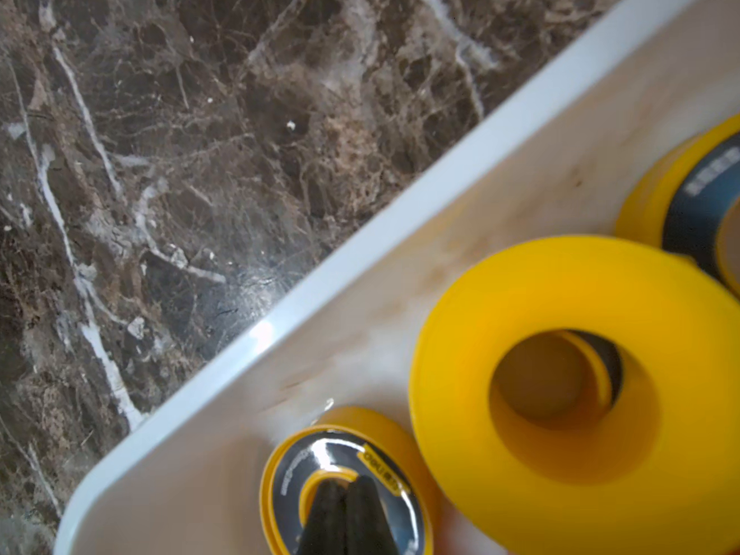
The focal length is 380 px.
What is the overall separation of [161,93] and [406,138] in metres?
0.109

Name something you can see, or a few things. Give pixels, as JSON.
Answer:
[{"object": "solid yellow spool", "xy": [595, 403]}]

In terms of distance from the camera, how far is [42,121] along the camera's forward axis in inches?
7.07

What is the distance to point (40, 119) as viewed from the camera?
18.0cm

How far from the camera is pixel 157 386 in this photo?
0.533 ft

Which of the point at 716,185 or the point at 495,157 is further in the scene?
the point at 716,185

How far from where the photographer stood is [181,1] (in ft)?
0.493

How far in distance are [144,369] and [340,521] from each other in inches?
5.20

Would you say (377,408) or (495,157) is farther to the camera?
(377,408)

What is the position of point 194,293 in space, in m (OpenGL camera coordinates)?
(-0.074, -0.006, -0.154)

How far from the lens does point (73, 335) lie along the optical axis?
0.179m

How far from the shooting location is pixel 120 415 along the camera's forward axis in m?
0.171

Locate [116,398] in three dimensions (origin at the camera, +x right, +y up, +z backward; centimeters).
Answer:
(-12.1, -5.4, -17.1)

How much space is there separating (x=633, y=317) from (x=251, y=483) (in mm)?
133

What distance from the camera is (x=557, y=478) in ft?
0.248

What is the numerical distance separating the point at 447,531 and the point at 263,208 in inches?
4.77

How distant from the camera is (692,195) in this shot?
0.282 feet

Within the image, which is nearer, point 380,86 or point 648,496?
point 648,496
